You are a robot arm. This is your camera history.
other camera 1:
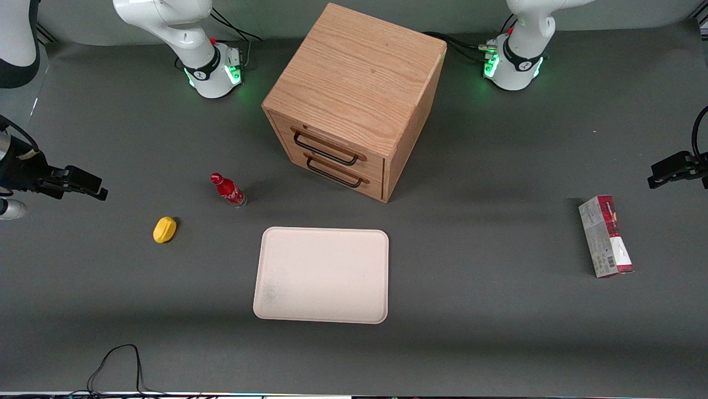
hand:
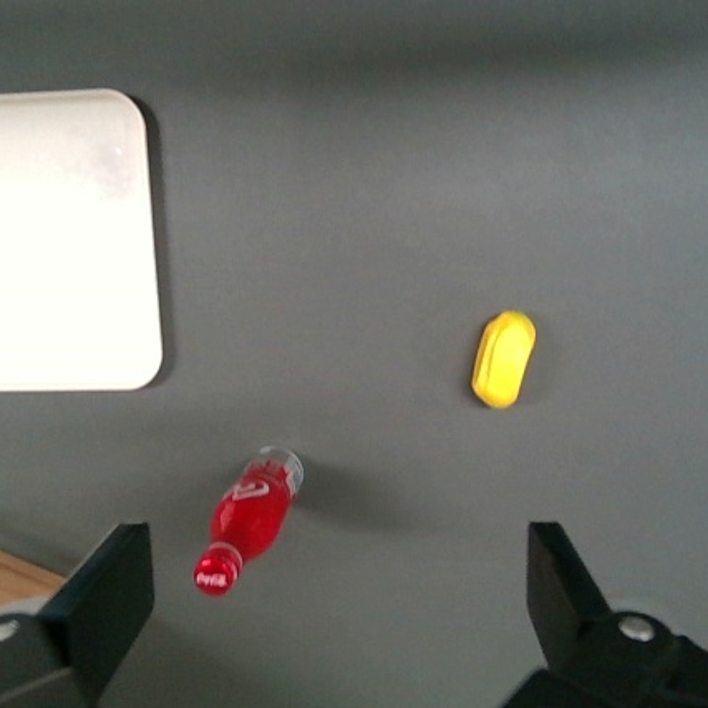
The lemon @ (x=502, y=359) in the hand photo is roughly 0.044m across.
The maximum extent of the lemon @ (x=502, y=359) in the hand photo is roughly 0.086m.
